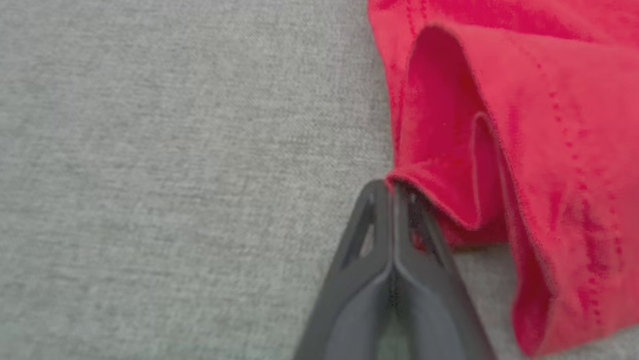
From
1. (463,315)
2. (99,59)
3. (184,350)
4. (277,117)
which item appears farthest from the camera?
(99,59)

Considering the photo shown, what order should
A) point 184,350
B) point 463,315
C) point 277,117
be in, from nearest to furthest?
point 463,315, point 184,350, point 277,117

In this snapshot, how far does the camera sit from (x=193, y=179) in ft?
0.400

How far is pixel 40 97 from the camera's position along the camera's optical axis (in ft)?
0.485

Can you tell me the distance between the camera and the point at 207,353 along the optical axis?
0.320 ft

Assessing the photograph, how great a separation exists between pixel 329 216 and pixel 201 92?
0.057 m

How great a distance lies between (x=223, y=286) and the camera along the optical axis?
0.343 feet

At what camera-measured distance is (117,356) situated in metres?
0.100

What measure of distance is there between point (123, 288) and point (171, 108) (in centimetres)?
5.2

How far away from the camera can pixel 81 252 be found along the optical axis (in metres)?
0.115

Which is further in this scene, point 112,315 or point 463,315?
point 112,315

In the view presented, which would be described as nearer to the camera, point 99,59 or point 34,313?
point 34,313

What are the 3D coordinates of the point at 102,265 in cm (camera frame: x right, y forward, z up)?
(-4.6, 11.2, -1.8)

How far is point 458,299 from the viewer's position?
0.072 m

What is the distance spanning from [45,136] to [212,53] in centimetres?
4.9

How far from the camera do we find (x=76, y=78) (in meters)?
0.151

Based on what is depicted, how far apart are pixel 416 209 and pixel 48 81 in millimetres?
120

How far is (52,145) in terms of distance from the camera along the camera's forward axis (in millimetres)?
135

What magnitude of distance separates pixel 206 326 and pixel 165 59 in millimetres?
85

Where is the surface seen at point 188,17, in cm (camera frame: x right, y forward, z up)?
(-4.2, 16.2, 5.3)

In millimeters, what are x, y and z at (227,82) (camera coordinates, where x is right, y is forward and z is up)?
(-26, 141, 28)

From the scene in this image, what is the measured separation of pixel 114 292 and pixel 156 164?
3.3 cm

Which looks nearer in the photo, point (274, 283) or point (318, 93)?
point (274, 283)
